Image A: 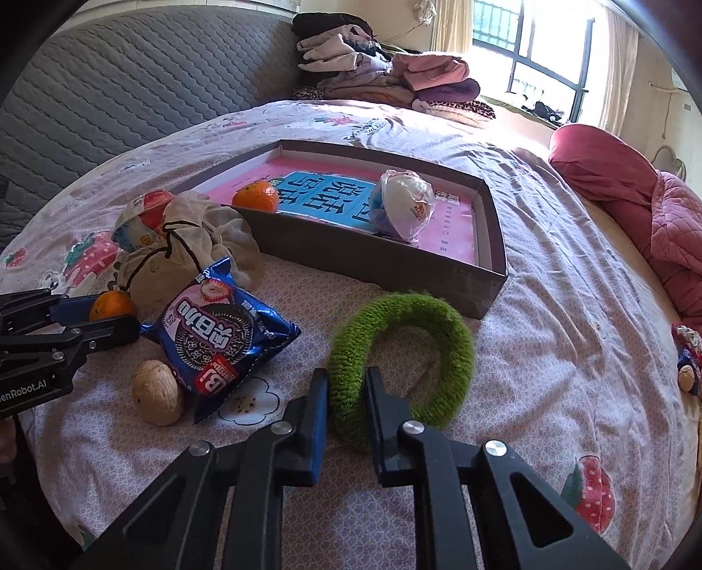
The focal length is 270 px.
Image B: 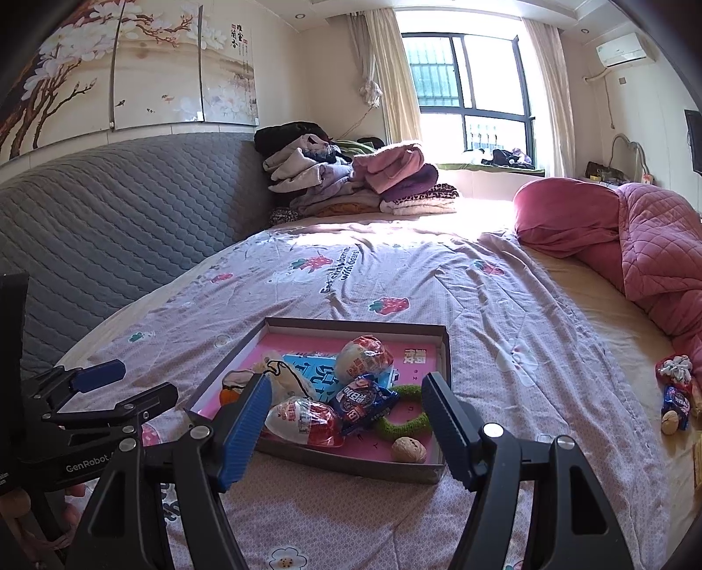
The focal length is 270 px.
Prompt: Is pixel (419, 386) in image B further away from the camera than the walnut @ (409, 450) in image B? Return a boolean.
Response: True

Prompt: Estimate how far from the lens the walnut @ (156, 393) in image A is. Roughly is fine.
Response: About 95 mm.

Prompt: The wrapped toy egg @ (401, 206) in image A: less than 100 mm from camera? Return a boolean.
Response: False

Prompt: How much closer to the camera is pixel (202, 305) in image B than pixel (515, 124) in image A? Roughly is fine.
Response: 1224 mm.

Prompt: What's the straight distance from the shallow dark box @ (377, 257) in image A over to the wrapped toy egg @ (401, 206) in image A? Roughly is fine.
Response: About 47 mm.

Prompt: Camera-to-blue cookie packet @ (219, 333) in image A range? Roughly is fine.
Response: About 115 mm.

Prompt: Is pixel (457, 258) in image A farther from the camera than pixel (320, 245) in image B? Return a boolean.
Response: False

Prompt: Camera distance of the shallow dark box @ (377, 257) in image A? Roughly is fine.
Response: About 164 mm.

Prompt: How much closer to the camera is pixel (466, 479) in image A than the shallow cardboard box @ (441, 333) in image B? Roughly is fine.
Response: 312 mm.

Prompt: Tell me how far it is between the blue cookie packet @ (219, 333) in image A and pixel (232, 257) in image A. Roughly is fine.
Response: About 55 mm.

